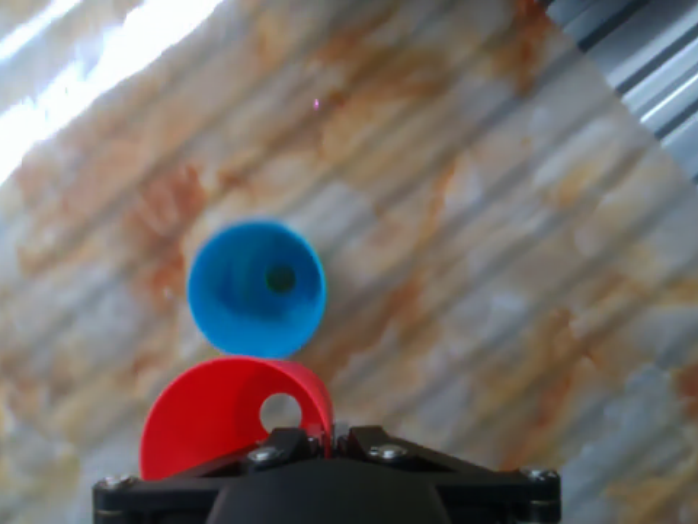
Query: Measure the straight-line distance from the point at <271, 318> to the point at <346, 61>. Use cm.
Result: roughly 18.2 centimetres
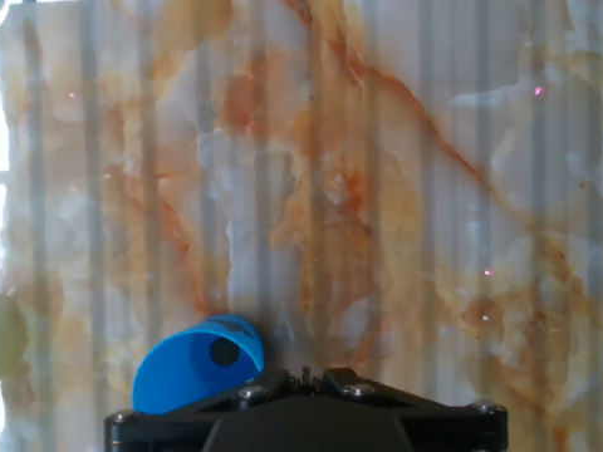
Query: Measure the straight-line distance from the point at <314, 261> to the point at <450, 227>. Use cm.
Result: roughly 10.1 centimetres
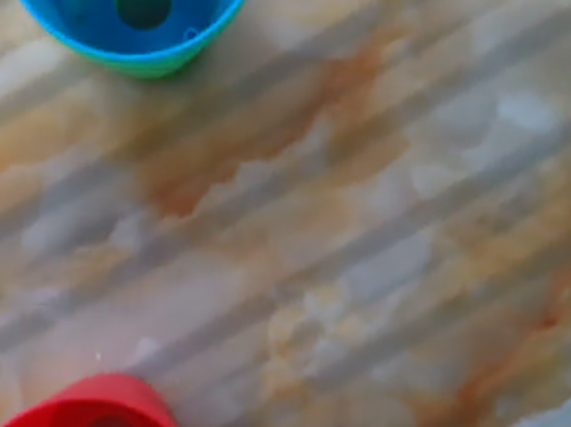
Query: Measure the straight-line distance from the point at <411, 98> to the point at <348, 61>. Use cm.
Result: roughly 2.9 centimetres
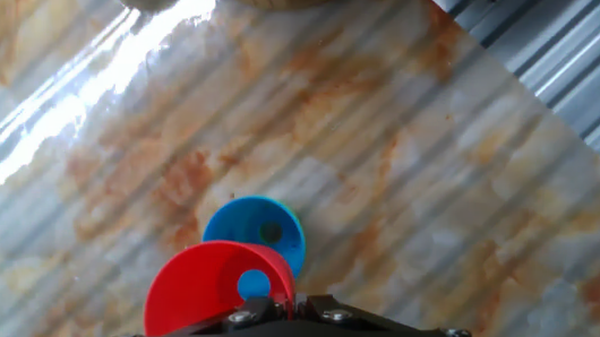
Query: Measure the straight-line distance from the point at <35, 20> to the point at <363, 288>. Use cm.
Result: roughly 41.1 centimetres
